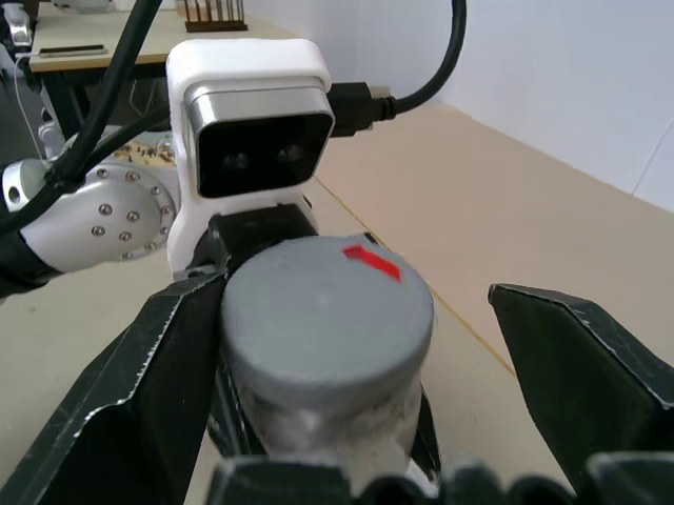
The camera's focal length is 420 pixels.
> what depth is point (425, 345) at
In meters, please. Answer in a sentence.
From where the picture was taken, point (425, 345) is about 0.088 meters away.
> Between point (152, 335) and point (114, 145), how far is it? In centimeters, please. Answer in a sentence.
The real-world distance between point (114, 145) and point (152, 335) is approximately 10.4 centimeters.
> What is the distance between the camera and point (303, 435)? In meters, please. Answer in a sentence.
Measured from the camera, point (303, 435) is 0.085 meters away.
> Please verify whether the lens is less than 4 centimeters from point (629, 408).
no
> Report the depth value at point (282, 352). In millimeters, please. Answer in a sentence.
Point (282, 352) lies at roughly 81 millimeters from the camera.
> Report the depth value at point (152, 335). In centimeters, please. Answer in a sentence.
Seen from the camera, point (152, 335) lies at a depth of 6.6 centimeters.
